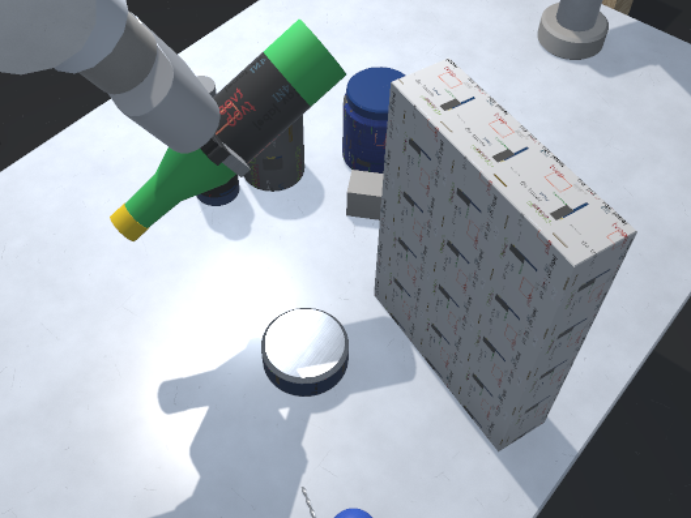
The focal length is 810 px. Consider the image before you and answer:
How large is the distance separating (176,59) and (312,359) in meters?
0.309

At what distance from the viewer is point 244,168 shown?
0.658 meters

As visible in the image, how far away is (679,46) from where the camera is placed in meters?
1.113

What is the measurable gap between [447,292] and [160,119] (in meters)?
0.285

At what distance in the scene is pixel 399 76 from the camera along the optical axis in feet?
2.964

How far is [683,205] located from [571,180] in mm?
443

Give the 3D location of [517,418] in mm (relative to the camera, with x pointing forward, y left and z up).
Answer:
(701, -150, -139)

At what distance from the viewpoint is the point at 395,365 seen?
80.2 centimetres

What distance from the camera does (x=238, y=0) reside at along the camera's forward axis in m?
2.566

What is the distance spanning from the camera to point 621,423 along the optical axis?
170.1 centimetres

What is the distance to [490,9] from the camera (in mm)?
1155

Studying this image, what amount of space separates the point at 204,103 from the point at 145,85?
0.150 ft

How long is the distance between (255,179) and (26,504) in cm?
41.5

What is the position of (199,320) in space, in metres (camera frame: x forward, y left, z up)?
(0.830, 0.151, -0.063)

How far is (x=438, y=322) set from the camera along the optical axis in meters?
0.739

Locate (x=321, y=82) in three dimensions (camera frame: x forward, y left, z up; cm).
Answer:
(65.8, 1.9, 14.4)

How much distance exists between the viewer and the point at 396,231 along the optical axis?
732mm
